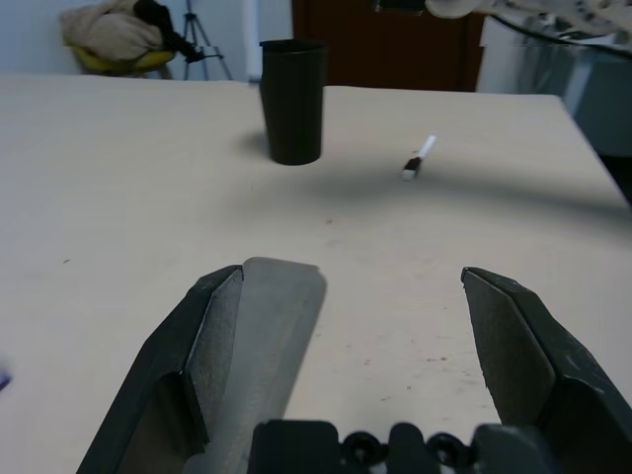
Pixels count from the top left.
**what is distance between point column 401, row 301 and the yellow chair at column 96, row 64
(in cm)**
160.6 centimetres.

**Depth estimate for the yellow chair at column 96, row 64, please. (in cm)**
141.4 centimetres.

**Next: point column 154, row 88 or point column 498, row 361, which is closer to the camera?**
Point column 498, row 361.

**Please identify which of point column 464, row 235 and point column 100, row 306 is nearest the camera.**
Point column 100, row 306.

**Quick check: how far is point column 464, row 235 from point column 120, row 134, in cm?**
45.6 centimetres.

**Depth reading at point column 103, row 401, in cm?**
19.8 centimetres.

